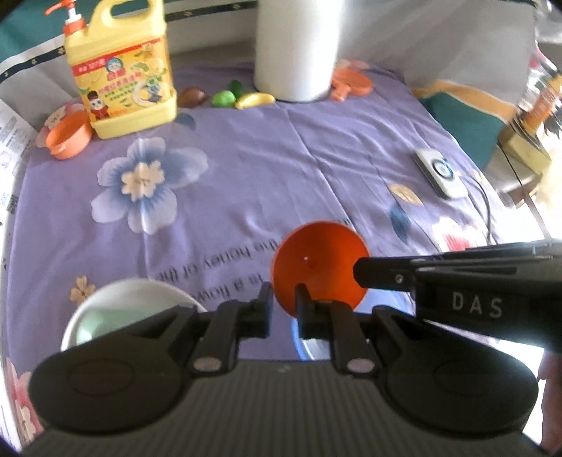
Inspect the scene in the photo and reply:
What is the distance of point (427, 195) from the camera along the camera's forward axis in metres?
0.336

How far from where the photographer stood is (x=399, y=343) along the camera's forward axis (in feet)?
0.214

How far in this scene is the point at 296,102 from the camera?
1.389 ft

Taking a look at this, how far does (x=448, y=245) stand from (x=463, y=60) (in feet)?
1.746

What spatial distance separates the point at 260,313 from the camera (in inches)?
4.21

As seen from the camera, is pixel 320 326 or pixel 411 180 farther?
pixel 411 180

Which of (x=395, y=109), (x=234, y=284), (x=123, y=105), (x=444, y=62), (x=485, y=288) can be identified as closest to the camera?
(x=485, y=288)

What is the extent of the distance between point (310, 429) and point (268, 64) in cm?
46.6

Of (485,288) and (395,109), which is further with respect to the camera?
(395,109)

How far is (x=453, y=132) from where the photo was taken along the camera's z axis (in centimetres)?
51.3

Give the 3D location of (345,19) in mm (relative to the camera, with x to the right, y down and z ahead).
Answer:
(131, -437, 414)

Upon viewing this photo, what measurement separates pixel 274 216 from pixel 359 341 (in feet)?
0.769

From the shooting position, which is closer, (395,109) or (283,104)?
(283,104)

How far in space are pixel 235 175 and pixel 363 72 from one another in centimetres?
42.9

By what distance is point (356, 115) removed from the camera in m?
0.419

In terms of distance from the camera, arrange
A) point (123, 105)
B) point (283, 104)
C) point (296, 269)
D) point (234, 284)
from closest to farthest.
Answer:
point (296, 269) < point (234, 284) < point (123, 105) < point (283, 104)

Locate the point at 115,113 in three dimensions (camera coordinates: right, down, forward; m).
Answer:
(-0.255, -0.171, 0.309)

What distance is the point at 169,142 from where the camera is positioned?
13.72 inches

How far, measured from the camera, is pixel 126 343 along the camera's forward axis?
0.200 ft

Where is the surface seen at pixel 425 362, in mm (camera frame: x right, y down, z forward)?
(38, 36, 55)

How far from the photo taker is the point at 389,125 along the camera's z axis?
416 millimetres

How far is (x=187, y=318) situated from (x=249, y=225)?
20.5cm

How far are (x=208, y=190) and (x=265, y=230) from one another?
0.089 m
